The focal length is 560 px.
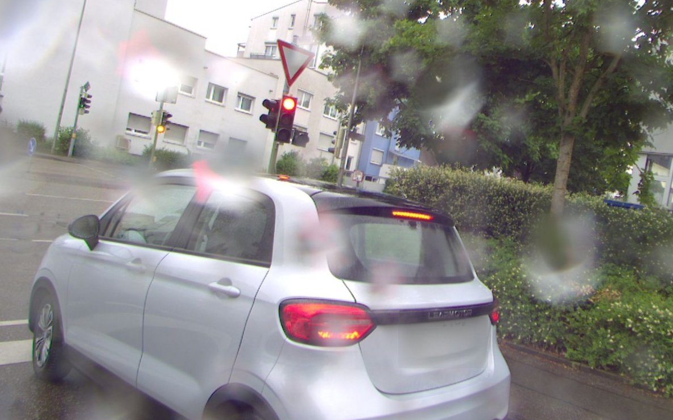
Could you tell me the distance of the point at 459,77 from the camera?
9.08 metres

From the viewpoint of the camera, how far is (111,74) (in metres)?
34.9

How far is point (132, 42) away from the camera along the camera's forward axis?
3602 cm

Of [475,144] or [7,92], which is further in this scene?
[7,92]

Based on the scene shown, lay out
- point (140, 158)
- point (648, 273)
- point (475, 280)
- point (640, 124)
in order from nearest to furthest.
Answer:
point (475, 280) → point (648, 273) → point (640, 124) → point (140, 158)

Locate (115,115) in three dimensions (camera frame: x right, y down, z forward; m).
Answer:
(-13.30, -5.56, 35.96)

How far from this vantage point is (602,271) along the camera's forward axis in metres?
7.34

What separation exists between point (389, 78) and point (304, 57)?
6255 mm

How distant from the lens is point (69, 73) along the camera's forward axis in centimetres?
3079

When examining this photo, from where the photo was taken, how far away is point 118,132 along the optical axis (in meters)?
36.3

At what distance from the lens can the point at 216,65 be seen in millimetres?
40807

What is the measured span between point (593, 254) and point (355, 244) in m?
6.29

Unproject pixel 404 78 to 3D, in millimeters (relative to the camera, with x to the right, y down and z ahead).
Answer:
(2134, -3968, 17323)

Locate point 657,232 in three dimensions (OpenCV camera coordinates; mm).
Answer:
(4307, 291, 7093)

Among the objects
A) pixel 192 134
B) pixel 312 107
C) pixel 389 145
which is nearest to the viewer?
pixel 192 134

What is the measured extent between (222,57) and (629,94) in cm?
3678

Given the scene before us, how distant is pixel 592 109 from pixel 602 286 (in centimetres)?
263

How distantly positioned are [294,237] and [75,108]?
34902mm

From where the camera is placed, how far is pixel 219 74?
4106 cm

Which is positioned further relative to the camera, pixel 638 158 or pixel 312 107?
pixel 312 107

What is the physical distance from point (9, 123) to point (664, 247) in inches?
1292

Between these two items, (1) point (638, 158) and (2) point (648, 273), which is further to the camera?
(1) point (638, 158)

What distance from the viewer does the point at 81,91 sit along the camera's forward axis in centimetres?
3391
